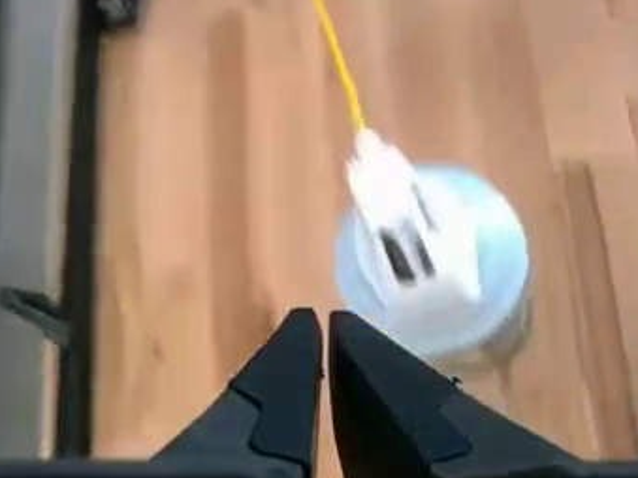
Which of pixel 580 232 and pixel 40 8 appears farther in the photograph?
pixel 40 8

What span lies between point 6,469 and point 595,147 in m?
0.369

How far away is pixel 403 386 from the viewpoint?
2.97 inches

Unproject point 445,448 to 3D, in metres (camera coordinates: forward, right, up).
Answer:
(0.062, 0.012, -0.021)

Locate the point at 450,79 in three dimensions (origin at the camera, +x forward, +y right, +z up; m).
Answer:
(0.388, 0.081, 0.100)

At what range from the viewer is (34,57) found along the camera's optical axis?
163.0 centimetres

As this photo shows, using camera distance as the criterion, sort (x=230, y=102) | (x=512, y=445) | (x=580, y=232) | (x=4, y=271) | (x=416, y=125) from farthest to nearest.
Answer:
(x=4, y=271), (x=230, y=102), (x=416, y=125), (x=580, y=232), (x=512, y=445)

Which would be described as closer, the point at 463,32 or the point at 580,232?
the point at 580,232

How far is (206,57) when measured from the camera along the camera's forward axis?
451mm

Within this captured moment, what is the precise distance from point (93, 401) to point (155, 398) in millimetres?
51

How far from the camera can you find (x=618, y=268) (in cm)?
33.8

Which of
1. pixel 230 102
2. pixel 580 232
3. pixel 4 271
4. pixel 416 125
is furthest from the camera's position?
pixel 4 271

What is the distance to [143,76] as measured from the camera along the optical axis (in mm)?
465

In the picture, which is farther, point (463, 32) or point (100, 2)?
point (100, 2)

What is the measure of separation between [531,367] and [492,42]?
19.7cm

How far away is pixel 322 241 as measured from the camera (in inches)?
15.47

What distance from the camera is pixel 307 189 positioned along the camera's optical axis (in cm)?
40.4

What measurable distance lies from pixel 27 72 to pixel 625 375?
1.709 meters

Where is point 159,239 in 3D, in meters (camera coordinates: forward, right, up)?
(0.431, -0.115, -0.001)

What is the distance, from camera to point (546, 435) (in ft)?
1.089

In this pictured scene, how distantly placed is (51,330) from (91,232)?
0.080 metres

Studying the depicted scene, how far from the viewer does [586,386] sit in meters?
0.331

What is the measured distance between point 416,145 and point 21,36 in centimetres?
165.2
